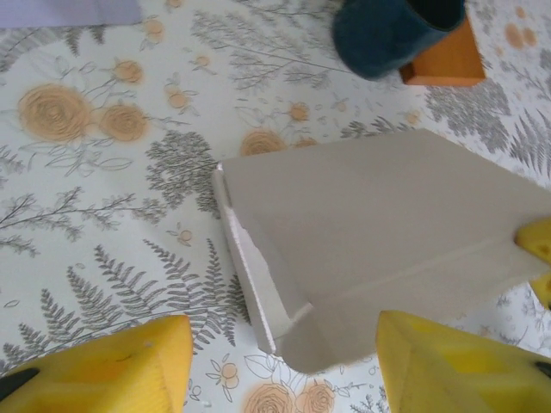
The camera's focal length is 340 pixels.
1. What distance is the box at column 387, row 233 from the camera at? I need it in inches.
roughly 7.1 inches
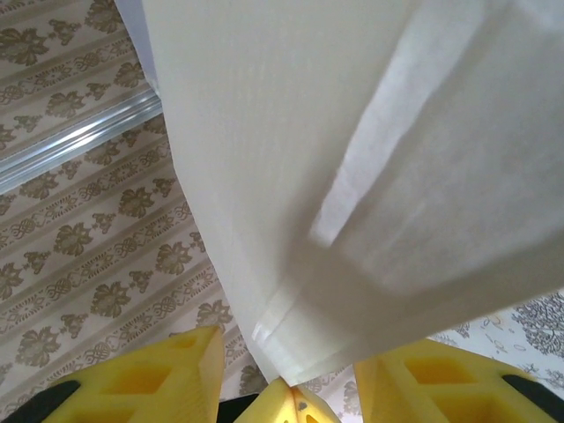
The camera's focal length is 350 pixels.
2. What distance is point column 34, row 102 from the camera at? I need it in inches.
roughly 23.7 inches
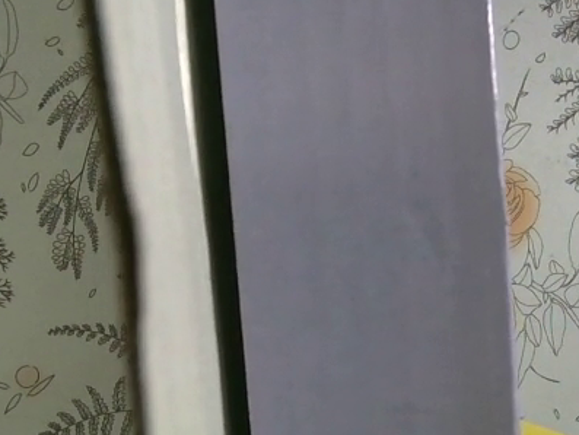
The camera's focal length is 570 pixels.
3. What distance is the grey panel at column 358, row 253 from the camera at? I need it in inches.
roughly 2.1 inches
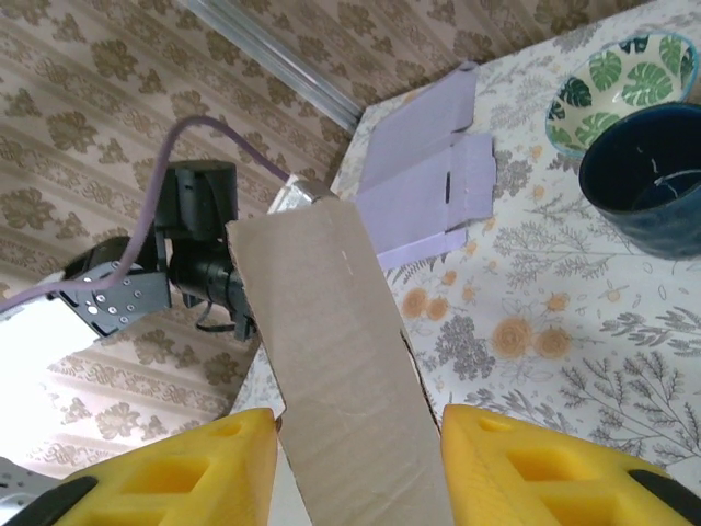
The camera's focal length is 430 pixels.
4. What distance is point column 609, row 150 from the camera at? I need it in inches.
roughly 13.0 inches
